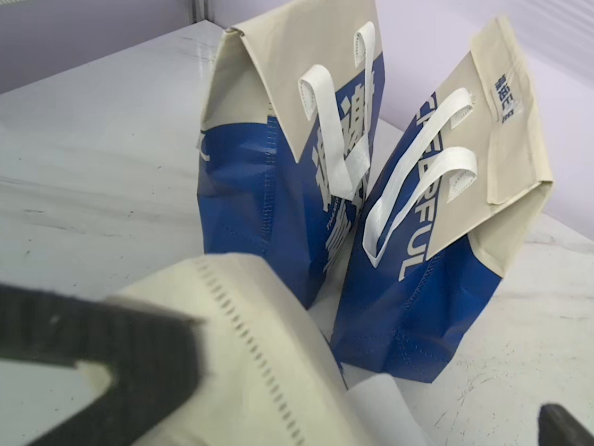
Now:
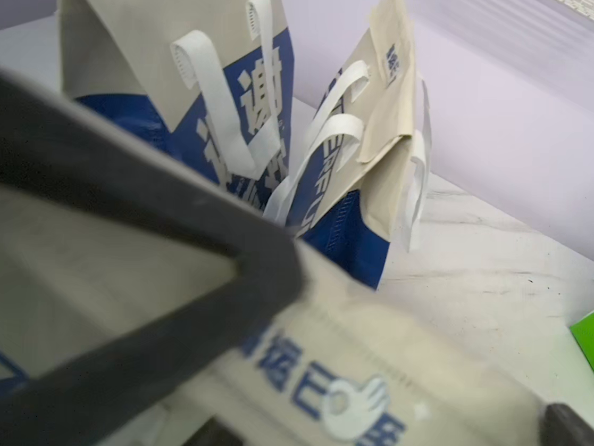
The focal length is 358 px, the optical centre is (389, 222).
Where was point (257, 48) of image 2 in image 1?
[359, 75]
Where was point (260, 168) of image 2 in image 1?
[354, 189]
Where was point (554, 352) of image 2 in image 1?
out of view
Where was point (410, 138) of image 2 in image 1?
[549, 183]
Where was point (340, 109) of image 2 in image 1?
[438, 136]
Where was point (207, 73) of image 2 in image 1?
[325, 104]
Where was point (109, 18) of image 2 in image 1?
[261, 63]
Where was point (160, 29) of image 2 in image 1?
[292, 66]
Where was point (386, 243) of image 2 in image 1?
[499, 278]
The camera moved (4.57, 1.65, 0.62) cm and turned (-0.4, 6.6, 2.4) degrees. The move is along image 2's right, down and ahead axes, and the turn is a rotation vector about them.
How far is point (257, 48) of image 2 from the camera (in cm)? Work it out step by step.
Same point in image 1: (359, 75)
Lens distortion: small, but non-square pixels can throw off triangulation
Depth ≈ 31.4 cm
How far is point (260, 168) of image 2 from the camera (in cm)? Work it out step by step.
Same point in image 1: (354, 189)
Lens distortion: small
Corrected for the turn = (354, 189) rotated by (0.4, -6.6, -2.4) degrees = (310, 188)
Parallax in x = 310 - 260 = 50 px
Pixels from centre = 310 - 389 = -79 px
Depth = (focal length × move right - pixels from centre × move ahead) / parallax = (358 × 4.57 - (-79) × 0.62) / 50 = (1636.06 - (-48.98)) / 50 = 1685.04 / 50 = 33.7 cm
